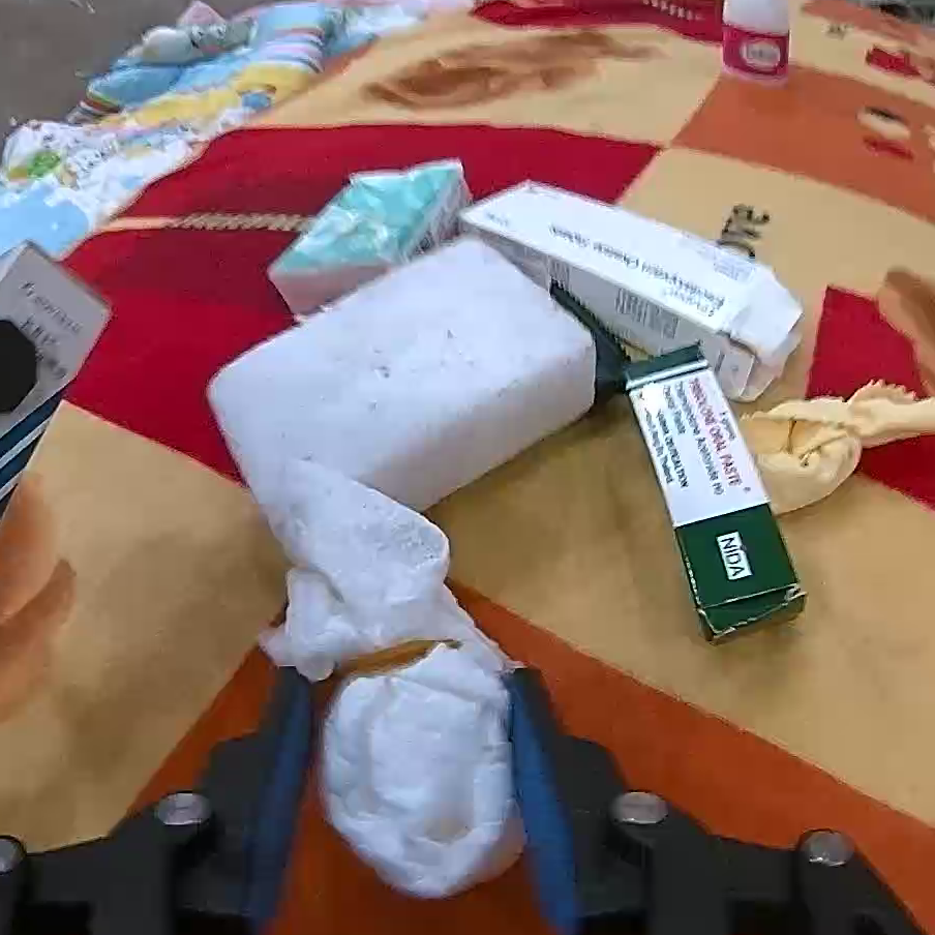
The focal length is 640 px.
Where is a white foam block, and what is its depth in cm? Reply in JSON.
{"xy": [451, 363], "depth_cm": 14.3}
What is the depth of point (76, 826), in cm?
13.8
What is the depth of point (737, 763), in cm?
11.5
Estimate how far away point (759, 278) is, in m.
0.168
